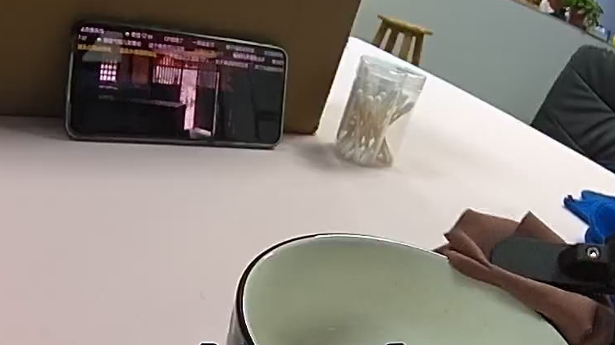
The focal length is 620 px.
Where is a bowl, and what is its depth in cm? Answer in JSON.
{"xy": [321, 304], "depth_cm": 18.2}
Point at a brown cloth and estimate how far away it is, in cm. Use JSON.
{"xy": [580, 319], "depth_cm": 19.5}
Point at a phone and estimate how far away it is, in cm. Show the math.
Location: (138, 82)
Opposite edges: (171, 142), (181, 31)
Size in pixels = √((181 − 171)² + (142 − 31)²) = 111 px
Actual size ≈ 6.9 cm
Depth = focal length × actual size ÷ size in pixels = 620 × 6.9 ÷ 111 = 38.5 cm
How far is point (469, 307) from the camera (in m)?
0.190
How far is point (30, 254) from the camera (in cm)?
22.7
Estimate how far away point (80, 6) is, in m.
0.331
